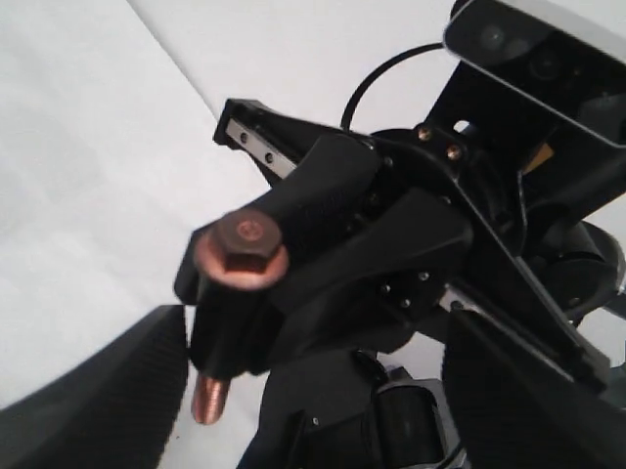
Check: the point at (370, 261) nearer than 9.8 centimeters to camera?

no

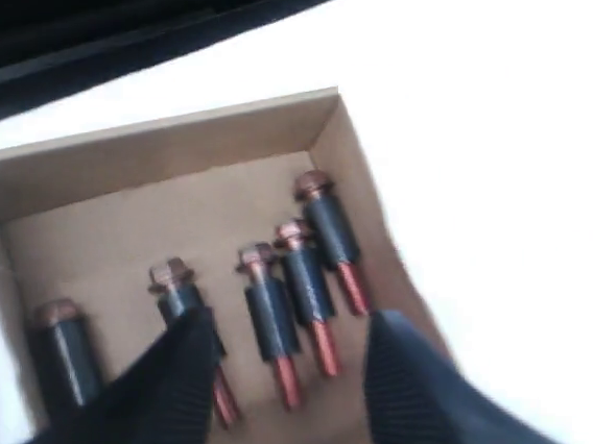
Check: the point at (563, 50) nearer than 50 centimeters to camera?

yes

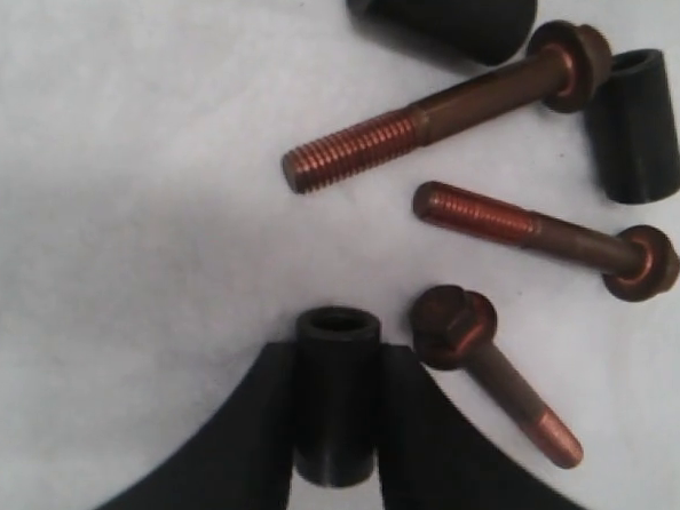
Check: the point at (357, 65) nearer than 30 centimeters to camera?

yes

